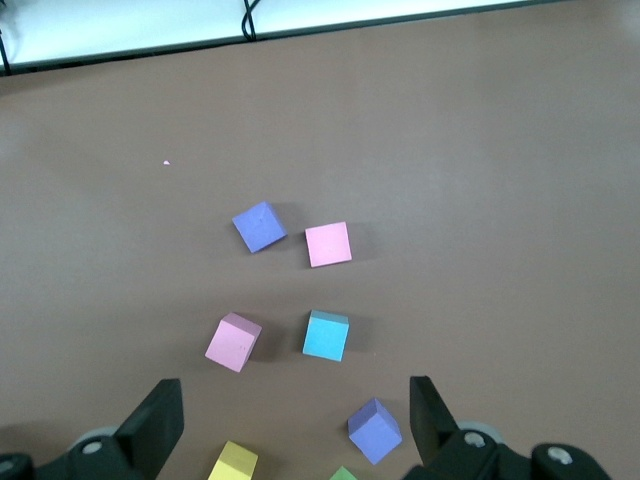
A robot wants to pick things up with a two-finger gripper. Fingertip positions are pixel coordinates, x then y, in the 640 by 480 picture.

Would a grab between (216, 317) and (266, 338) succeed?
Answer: Yes

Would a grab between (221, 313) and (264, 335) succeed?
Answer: Yes

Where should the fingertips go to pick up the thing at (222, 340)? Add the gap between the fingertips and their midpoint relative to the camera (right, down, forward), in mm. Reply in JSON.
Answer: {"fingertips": [[213, 330], [257, 351]], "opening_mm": 80, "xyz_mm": [-140, 160, 621]}

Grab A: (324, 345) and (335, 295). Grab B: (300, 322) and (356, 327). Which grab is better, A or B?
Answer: B

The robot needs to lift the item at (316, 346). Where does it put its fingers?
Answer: [[301, 329], [350, 339]]

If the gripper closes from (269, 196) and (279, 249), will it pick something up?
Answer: Yes

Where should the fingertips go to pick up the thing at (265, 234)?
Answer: [[241, 240], [284, 213]]

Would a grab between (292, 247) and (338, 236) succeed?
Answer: No

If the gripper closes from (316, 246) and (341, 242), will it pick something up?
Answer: No

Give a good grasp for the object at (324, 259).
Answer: [[303, 248], [354, 239]]

